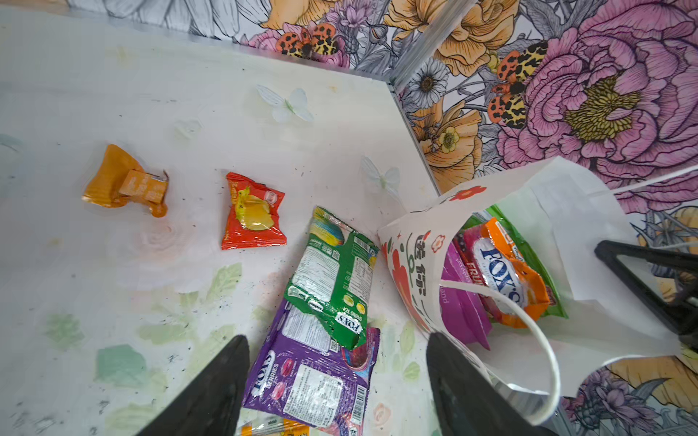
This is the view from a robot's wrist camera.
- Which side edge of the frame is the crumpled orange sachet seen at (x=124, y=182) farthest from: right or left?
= right
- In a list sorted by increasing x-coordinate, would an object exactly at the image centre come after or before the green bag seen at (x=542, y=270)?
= before
